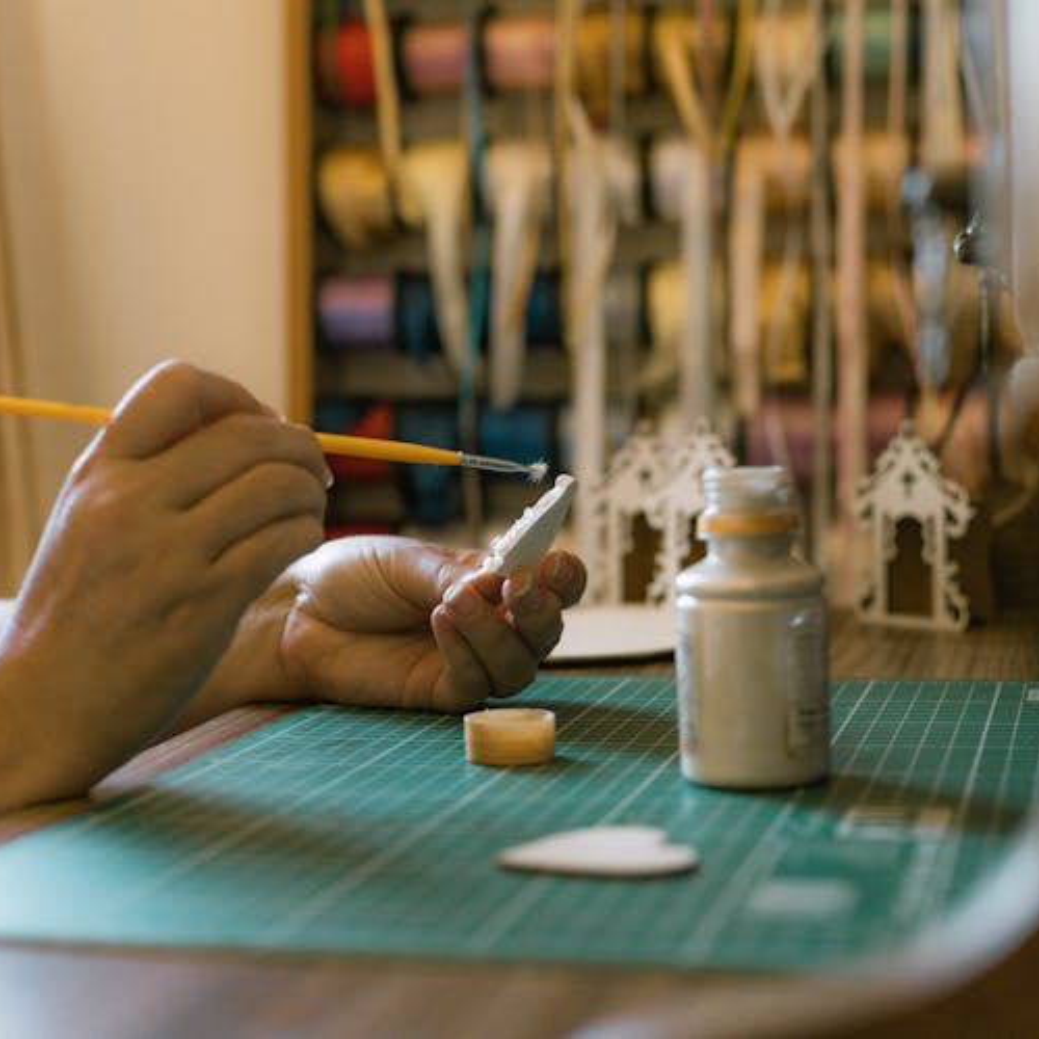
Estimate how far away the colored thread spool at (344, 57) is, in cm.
260.9
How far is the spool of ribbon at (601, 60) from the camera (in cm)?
248.4
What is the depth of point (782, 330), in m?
2.389
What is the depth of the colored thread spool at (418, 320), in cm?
256.2
